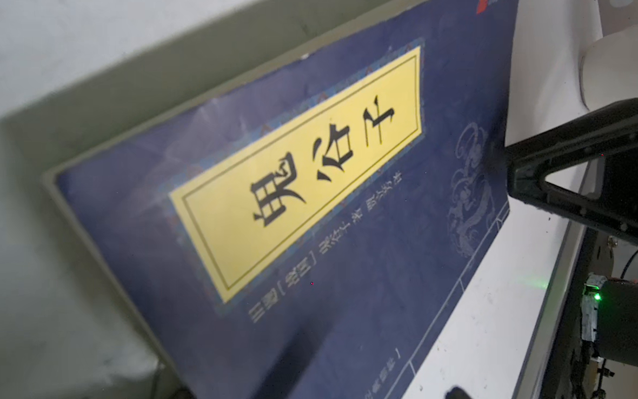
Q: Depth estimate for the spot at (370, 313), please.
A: Roughly 0.130 m
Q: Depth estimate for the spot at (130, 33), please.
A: Roughly 0.081 m
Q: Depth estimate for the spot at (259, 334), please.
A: Roughly 0.095 m
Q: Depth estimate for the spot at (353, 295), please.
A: Roughly 0.122 m
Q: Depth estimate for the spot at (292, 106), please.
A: Roughly 0.089 m
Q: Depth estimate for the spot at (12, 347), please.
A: Roughly 0.072 m
